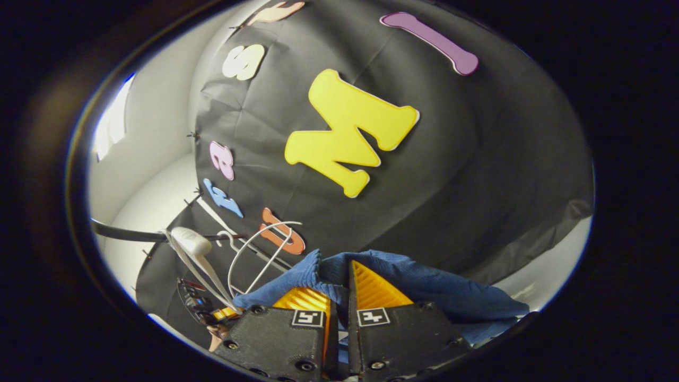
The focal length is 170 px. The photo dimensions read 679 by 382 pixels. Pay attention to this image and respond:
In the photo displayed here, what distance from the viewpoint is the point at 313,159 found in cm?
50.9

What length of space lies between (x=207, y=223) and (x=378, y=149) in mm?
1197

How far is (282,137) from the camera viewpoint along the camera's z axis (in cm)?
50.6

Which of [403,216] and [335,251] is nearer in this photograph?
[403,216]

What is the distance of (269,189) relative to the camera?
0.655 metres

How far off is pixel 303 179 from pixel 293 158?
0.090m

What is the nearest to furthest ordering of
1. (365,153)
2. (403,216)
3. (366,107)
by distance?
(366,107) < (365,153) < (403,216)

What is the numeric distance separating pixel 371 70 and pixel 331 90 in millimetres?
123

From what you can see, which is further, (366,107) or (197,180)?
(197,180)

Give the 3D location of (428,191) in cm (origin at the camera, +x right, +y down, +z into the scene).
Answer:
(25.4, -1.1, 44.4)

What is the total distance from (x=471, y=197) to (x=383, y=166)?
302 millimetres

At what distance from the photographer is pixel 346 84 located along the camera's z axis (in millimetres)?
349

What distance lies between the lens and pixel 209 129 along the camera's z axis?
60.9 centimetres

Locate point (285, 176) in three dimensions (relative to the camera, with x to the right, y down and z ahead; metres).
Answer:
(-0.201, -0.078, 0.589)

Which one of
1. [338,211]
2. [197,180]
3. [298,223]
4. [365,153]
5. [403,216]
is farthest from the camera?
[197,180]

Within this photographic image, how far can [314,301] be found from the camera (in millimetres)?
84

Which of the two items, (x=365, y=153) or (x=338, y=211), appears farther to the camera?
(x=338, y=211)

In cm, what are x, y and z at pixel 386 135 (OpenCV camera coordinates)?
(11.6, -17.5, 39.8)

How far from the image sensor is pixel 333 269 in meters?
0.124

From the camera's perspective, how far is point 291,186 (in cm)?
60.3

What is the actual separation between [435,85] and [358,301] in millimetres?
479

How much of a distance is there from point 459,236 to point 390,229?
271mm

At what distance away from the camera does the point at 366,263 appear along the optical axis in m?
0.143
